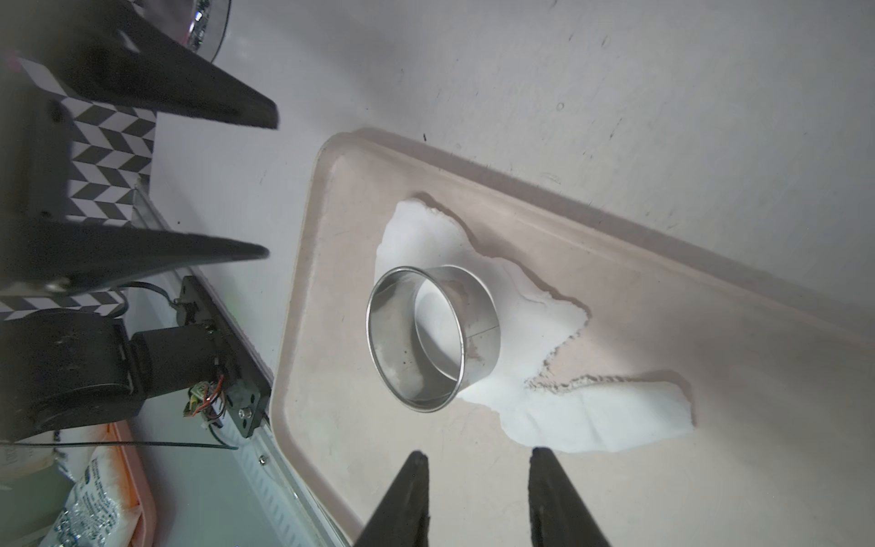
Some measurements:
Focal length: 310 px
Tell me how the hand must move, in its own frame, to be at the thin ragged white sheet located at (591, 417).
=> 6.3 centimetres to the right, then 3.2 centimetres down, then 4.4 centimetres forward
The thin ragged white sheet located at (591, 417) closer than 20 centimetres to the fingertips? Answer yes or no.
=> Yes
